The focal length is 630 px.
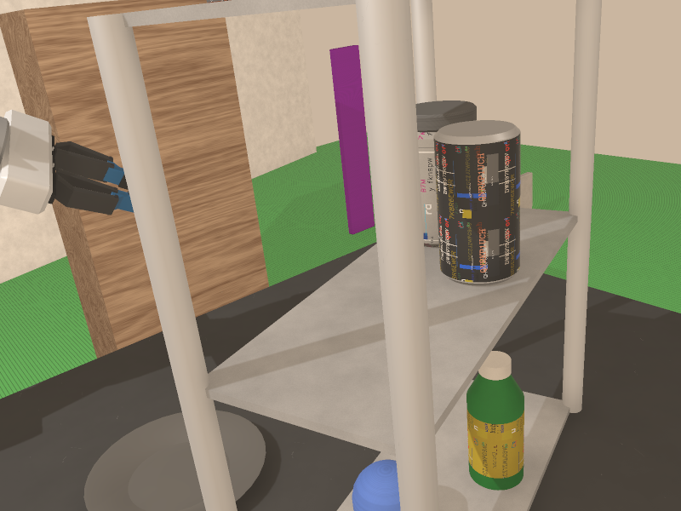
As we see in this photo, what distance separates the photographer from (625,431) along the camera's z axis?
68.6 cm

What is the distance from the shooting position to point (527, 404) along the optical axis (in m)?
0.736

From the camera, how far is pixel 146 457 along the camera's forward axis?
72.2 centimetres

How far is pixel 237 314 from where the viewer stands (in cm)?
104.1

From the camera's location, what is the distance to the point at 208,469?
0.435m

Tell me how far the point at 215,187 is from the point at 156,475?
148.2 centimetres

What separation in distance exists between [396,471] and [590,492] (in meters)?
0.201

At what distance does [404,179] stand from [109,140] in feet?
5.688

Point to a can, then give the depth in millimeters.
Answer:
(478, 201), 481 millimeters

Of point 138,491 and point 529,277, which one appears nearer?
point 529,277

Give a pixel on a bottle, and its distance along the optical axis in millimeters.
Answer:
[495, 425], 588 millimeters

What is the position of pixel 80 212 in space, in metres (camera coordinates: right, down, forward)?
(-0.749, -0.124, 1.826)

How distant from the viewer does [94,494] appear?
2.163 ft

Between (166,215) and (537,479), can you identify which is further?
(537,479)

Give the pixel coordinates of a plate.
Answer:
[168, 466]

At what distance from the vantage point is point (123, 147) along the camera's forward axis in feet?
1.151

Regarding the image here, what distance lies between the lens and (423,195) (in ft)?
1.884

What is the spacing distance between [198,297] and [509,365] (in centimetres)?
168.4

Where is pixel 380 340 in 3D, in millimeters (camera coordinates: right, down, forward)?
(28, 60, 450)

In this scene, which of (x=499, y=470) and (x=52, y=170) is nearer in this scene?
(x=499, y=470)
